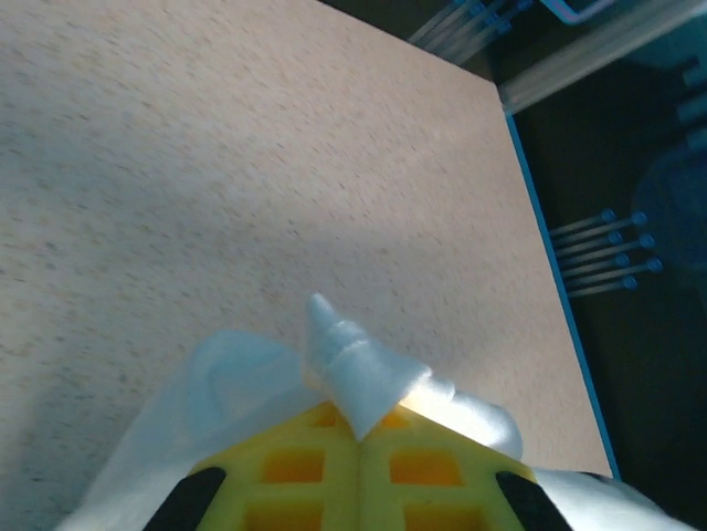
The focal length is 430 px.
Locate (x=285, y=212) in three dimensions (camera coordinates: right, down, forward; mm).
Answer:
(-56, -43, 355)

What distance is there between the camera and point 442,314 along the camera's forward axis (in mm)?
464

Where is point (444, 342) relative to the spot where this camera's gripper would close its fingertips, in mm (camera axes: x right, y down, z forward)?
(95, 47, 361)

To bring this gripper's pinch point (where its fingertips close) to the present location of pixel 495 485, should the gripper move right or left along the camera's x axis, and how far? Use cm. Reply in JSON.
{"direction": "right", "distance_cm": 1.9}

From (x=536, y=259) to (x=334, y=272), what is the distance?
0.416 meters

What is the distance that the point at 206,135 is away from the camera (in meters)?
0.323

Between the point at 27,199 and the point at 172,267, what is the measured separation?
8.6 centimetres

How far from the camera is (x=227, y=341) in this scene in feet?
0.947

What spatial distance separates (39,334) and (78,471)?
7.4 cm

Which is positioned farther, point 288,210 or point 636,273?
point 636,273

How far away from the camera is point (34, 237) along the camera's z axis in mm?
233

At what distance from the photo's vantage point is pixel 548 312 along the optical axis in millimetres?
644

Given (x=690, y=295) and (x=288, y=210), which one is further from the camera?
(x=690, y=295)

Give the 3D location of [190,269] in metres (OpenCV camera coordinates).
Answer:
(-0.109, 0.003, 0.289)

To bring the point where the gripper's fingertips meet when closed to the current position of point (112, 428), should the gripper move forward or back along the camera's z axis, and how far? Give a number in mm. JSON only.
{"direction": "forward", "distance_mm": 141}

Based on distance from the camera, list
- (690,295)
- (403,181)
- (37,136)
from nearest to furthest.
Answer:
1. (37,136)
2. (403,181)
3. (690,295)

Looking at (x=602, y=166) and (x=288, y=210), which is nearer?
(x=288, y=210)

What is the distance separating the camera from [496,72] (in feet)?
2.299

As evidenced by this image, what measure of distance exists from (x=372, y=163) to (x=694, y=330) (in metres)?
0.532

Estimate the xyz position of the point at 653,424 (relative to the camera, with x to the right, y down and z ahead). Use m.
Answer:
(0.459, 0.243, 0.650)

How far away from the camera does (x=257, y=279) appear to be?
322mm

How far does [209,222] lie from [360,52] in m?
0.302

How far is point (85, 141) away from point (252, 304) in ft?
0.488

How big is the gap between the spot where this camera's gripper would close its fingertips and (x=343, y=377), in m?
0.016

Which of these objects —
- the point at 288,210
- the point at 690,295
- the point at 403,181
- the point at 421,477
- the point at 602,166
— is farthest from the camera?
the point at 602,166

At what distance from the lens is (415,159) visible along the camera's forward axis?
50.8 centimetres

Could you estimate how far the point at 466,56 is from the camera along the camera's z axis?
637 mm
